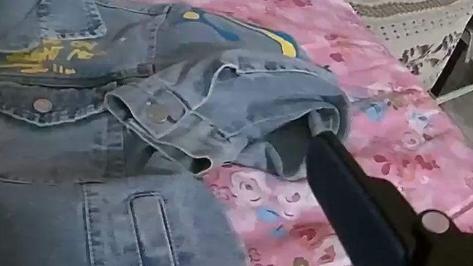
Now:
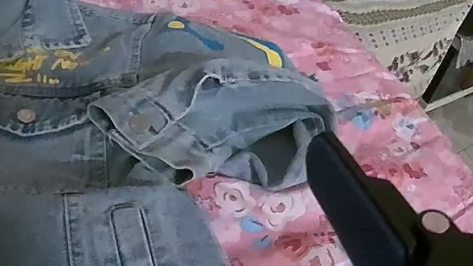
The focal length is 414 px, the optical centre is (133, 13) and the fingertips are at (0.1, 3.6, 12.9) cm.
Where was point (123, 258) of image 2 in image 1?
[143, 247]
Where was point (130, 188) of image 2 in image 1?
[149, 177]
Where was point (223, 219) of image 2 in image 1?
[239, 208]
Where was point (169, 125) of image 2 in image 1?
[186, 115]
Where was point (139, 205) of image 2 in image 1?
[158, 195]
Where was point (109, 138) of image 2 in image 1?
[126, 127]
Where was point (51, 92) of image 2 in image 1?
[68, 82]
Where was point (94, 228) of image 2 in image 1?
[113, 217]
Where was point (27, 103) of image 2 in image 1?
[44, 93]
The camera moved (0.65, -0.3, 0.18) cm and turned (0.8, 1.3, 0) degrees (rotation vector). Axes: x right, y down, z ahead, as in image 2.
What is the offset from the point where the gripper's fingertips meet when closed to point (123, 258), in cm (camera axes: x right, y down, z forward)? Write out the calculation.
Same point in image 1: (143, 247)
Lens distortion: too large to triangulate
Depth ≈ 21.6 cm
Right of the camera ≈ -0.6 cm
Down from the camera ≈ 14.6 cm
Offset = (right, down, depth) - fingertips = (-0.6, 14.6, 21.6) - (0.1, 3.6, 12.9) = (-0.7, 11.0, 8.7) cm
Would closing now pinch that exact spot? no
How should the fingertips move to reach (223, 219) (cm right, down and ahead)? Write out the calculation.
Same point in image 1: (239, 208)
Lens distortion: too large to triangulate
Depth ≈ 28.3 cm
Right of the camera ≈ 6.9 cm
Down from the camera ≈ 15.8 cm
Offset = (right, down, depth) - fingertips = (6.9, 15.8, 28.3) - (0.1, 3.6, 12.9) = (6.8, 12.2, 15.4) cm
Would closing now pinch that exact spot? no
